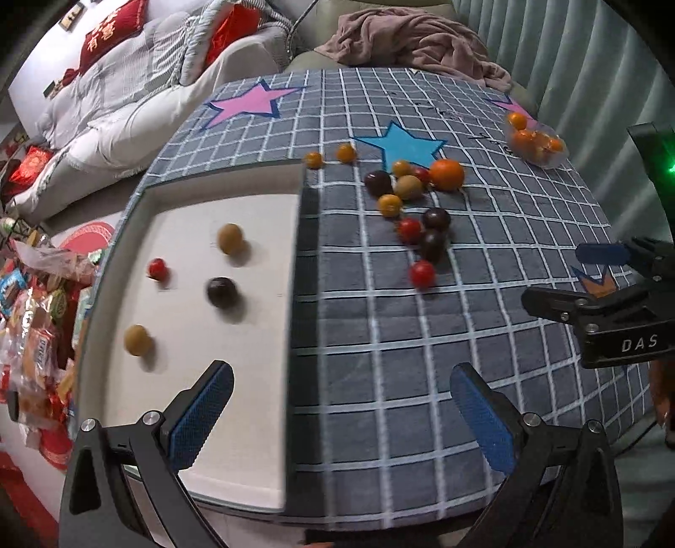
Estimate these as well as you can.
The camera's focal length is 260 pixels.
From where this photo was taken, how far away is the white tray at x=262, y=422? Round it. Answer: ~16cm
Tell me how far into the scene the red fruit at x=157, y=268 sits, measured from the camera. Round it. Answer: ~20cm
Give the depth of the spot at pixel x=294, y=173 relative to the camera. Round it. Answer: ~24cm
